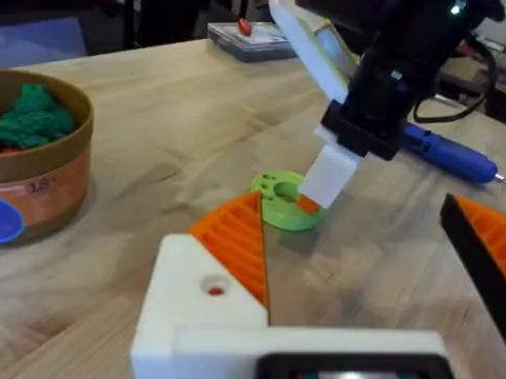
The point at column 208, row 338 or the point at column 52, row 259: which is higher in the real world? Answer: The point at column 208, row 338
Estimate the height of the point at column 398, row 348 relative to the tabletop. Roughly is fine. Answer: Around 222 millimetres
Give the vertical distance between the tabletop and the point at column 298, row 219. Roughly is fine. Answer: Around 18 millimetres
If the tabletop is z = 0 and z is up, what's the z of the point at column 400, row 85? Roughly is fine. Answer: Around 191 millimetres
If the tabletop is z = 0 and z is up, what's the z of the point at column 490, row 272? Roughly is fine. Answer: Around 207 millimetres
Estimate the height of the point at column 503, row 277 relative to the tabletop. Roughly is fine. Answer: Around 212 millimetres
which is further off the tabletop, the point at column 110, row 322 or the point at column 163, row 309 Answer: The point at column 163, row 309
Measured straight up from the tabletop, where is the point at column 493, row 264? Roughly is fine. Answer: Around 210 millimetres
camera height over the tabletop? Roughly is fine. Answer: Around 275 millimetres
